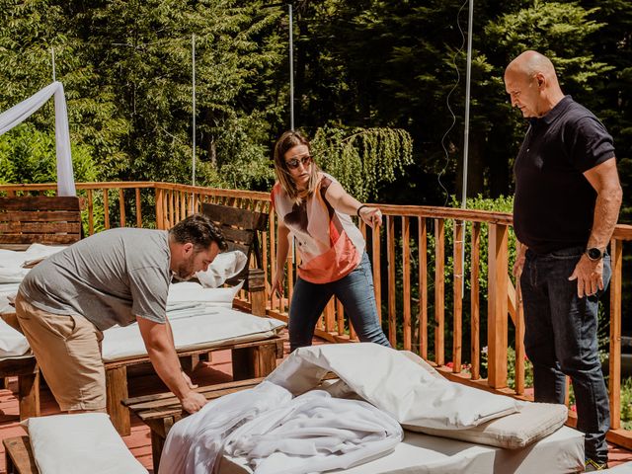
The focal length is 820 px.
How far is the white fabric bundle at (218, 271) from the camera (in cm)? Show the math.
Edges: (200, 284), (245, 254)
Actual size ≈ 33.1 cm
Apparent size = √((245 − 200)² + (284 − 254)²) = 54 px
Distance from the camera = focal length × actual size ÷ apparent size = 820 × 33.1 ÷ 54 = 502.6 cm
